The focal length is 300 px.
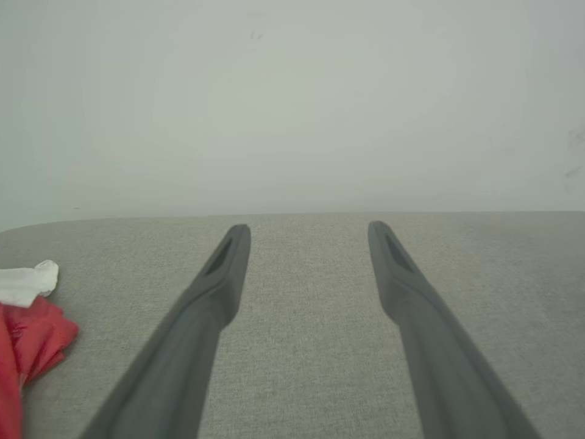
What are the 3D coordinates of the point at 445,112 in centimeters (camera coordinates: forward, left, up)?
(56.8, -30.9, 21.8)

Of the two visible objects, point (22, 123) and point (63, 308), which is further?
point (22, 123)

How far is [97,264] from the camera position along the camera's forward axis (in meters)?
0.351

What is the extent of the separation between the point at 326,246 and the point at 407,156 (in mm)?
353

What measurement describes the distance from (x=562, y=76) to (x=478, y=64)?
0.198 meters

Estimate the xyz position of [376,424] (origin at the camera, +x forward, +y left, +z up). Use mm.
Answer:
(194, -56, -136)

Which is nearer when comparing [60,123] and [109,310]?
[109,310]

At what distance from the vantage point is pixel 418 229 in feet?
1.366

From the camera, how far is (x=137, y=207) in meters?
0.646

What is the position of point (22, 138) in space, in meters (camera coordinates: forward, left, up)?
(0.575, 0.498, 0.149)

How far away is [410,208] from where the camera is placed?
668 mm

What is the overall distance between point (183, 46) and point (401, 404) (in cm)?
58.3

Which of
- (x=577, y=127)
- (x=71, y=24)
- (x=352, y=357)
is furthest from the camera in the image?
(x=577, y=127)

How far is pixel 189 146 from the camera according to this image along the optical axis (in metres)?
0.589

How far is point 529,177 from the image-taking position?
64.1 centimetres

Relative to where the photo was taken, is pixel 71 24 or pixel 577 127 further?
pixel 577 127

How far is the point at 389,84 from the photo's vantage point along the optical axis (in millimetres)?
542

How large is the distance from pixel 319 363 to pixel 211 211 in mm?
480

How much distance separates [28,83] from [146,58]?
211 millimetres

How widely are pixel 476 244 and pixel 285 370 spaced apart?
301 millimetres

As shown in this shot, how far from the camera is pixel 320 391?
0.214 m

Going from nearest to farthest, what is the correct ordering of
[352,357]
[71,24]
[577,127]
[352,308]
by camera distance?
[352,357]
[352,308]
[71,24]
[577,127]

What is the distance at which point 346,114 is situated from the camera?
1.854 ft
